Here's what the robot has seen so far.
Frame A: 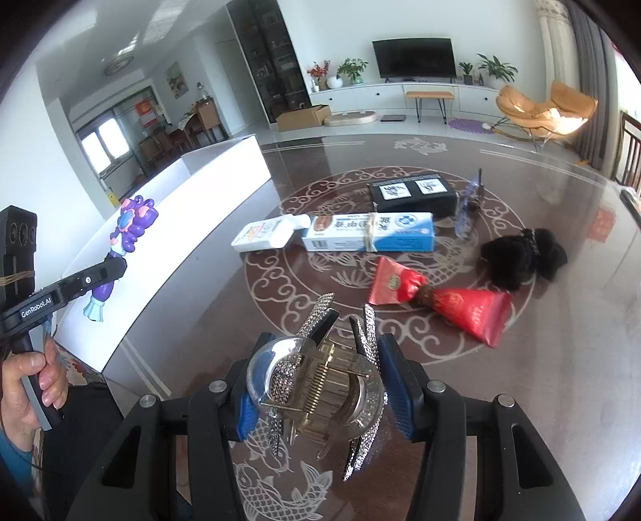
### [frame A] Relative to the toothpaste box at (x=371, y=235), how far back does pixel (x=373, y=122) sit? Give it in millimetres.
Close to 1936 millimetres.

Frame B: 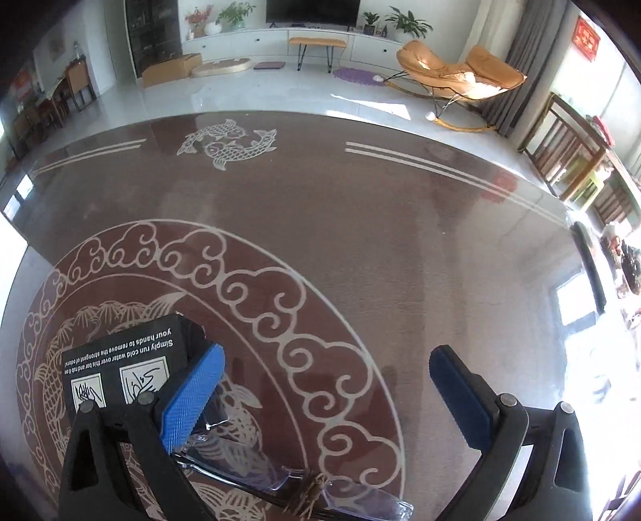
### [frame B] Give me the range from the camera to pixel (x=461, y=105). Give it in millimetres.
Approximately 1646 millimetres.

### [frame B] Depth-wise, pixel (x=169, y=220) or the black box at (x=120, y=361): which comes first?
That would be the black box at (x=120, y=361).

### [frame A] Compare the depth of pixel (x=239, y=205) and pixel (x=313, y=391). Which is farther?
That would be pixel (x=239, y=205).

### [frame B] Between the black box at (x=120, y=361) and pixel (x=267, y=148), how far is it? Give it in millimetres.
Estimated: 219 millimetres.

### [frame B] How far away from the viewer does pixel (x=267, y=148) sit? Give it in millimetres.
219 millimetres.

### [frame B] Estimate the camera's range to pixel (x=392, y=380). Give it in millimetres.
Its depth is about 135 millimetres.

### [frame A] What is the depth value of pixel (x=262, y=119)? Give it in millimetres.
Looks like 3749 millimetres.

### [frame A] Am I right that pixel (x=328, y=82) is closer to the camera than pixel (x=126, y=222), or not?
no

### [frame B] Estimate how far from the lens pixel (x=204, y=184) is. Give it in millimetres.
The depth is 190 millimetres.

